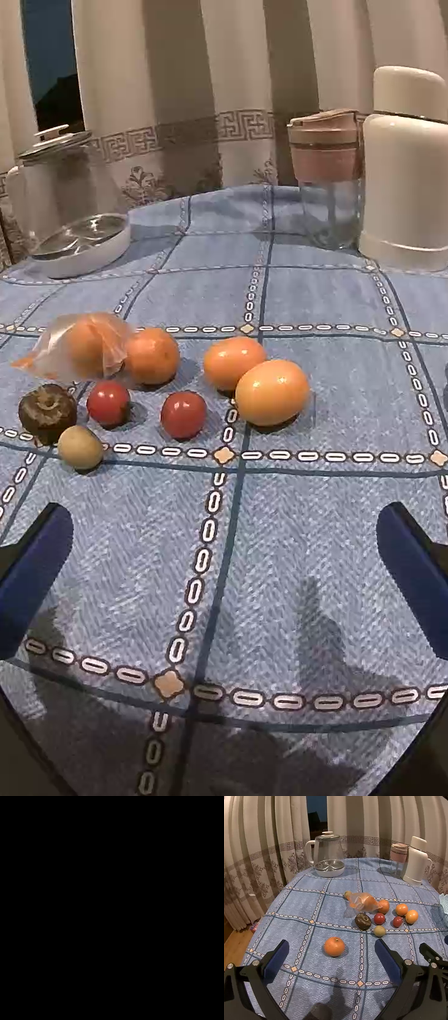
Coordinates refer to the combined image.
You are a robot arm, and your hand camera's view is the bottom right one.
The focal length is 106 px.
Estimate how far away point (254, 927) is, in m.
1.11
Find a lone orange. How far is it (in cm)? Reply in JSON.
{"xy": [334, 946], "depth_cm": 18.6}
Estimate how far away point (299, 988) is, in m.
0.14
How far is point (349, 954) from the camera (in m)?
0.20
